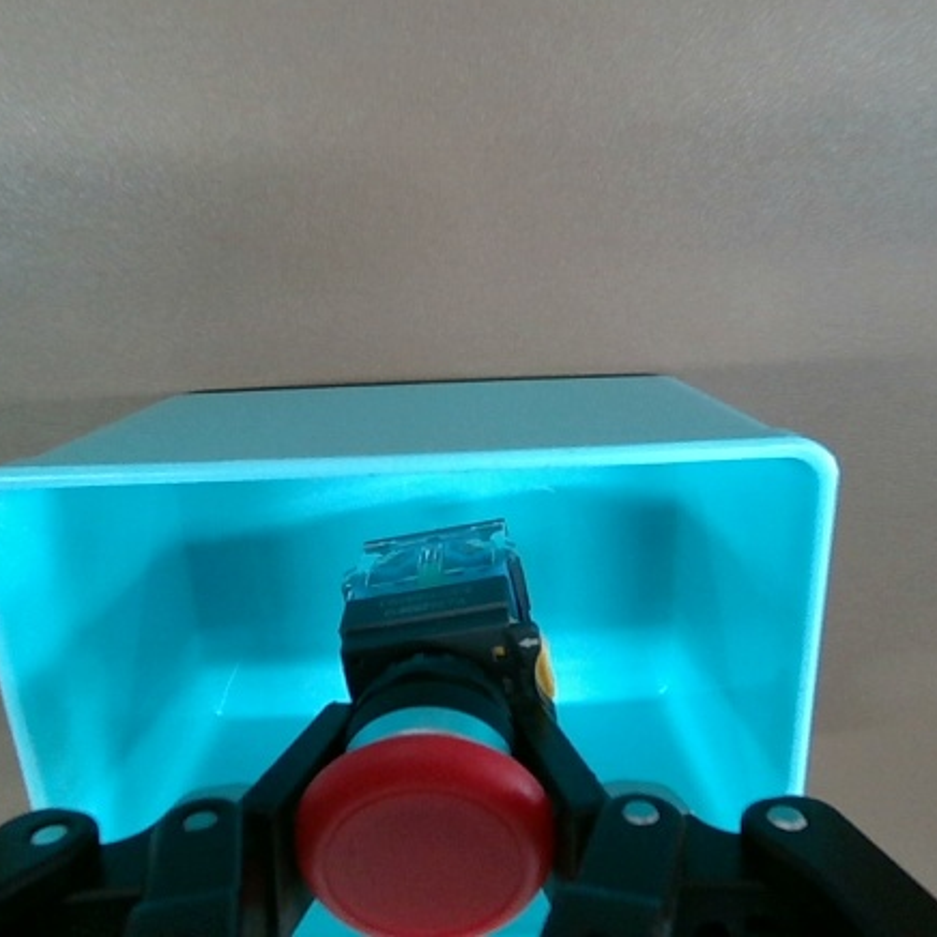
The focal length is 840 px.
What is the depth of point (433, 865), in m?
0.118
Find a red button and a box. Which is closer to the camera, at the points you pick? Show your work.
Red button: at (424, 830), depth ~ 11.6 cm
Box: at (155, 561), depth ~ 20.1 cm
Compare the depths: 11.6 < 20.1
Closer: red button
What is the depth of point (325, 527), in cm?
21.6
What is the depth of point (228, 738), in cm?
22.3
